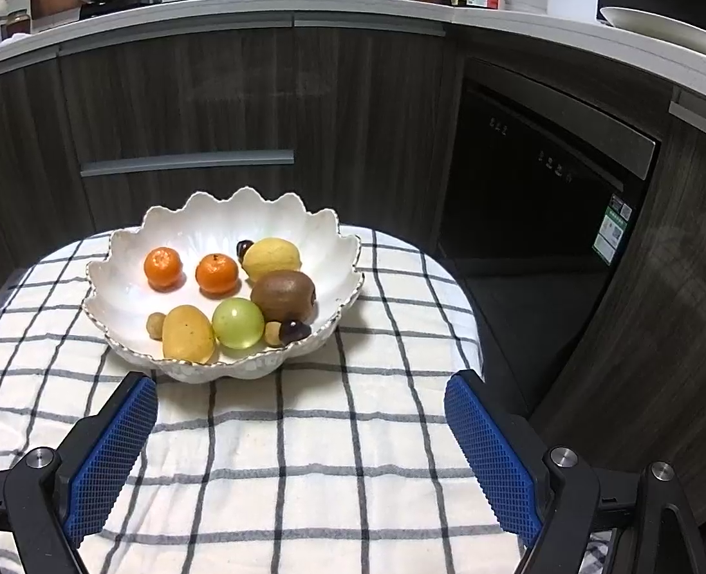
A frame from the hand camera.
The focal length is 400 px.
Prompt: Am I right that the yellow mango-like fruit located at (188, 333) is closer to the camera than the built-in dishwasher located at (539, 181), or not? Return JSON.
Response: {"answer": true}

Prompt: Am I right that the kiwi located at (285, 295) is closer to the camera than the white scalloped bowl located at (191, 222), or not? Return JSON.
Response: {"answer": true}

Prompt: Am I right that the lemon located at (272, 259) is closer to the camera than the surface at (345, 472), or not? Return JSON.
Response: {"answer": false}

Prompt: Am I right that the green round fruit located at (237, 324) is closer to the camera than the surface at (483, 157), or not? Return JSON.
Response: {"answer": true}

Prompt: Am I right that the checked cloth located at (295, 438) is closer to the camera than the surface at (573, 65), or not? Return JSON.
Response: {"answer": true}

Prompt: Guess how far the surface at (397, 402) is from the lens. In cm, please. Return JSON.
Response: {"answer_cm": 34.4}

